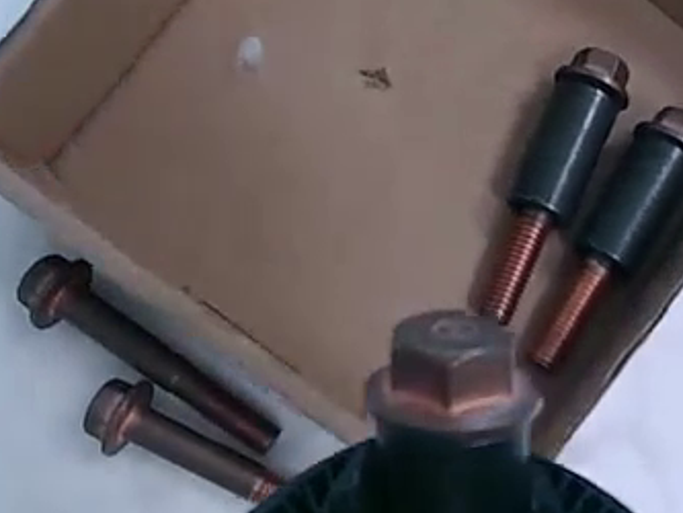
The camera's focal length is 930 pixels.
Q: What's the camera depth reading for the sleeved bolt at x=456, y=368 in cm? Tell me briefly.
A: Depth: 10.6cm.
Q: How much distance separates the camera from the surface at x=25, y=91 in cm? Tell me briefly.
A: 25.2cm or so.
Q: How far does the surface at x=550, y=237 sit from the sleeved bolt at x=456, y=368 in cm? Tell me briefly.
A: That's roughly 15.6cm.
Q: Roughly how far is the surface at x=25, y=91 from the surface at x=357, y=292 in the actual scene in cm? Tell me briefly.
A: About 9.8cm.
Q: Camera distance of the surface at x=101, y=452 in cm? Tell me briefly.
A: Looks like 26.1cm.
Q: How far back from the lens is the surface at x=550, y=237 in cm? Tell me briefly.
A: Depth: 25.5cm.
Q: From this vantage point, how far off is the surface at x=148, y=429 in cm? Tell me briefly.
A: The depth is 24.2cm.
